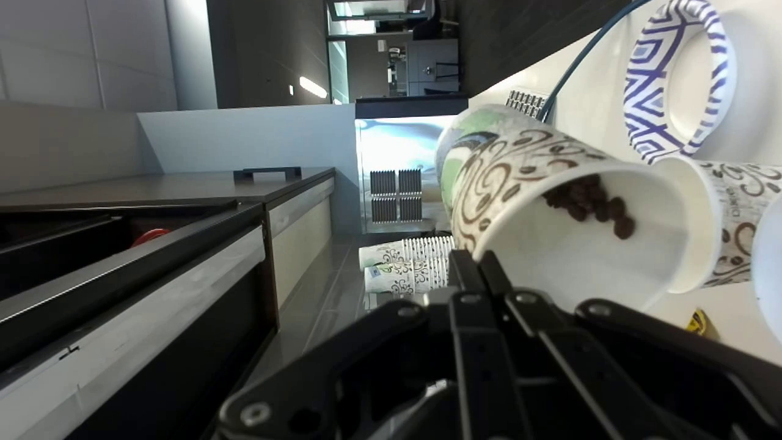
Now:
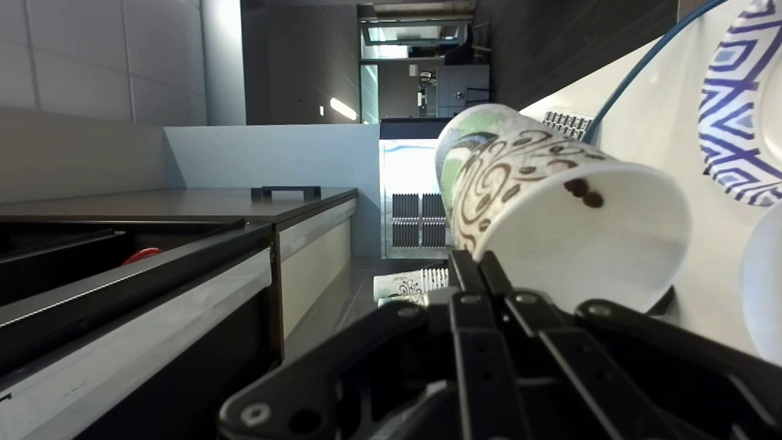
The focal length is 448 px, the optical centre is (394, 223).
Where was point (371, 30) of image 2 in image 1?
[337, 5]
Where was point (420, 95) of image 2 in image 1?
[390, 71]
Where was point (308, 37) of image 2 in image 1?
[275, 15]
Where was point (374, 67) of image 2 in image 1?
[341, 43]
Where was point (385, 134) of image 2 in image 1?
[361, 113]
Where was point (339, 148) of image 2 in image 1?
[315, 128]
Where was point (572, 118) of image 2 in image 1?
[532, 97]
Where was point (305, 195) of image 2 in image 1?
[287, 176]
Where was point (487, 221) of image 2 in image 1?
moved
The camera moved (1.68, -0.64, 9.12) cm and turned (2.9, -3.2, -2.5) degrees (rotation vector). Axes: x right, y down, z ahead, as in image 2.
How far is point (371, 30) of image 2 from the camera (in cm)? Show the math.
Same point in image 1: (337, 5)
Lens distortion: small
Corrected for the turn = (337, 5) rotated by (-2.9, 3.2, 2.5) degrees = (372, 32)
Parallax in y = 32 − 30 = 2 px, too small to triangulate
Depth by eye ≈ 645.5 cm
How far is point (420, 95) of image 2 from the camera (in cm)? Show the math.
Same point in image 1: (390, 71)
Lens distortion: small
Corrected for the turn = (390, 71) rotated by (-2.9, 3.2, 2.5) degrees = (421, 96)
Parallax in x = 421 − 420 = 1 px, too small to triangulate
Depth by eye ≈ 666.7 cm
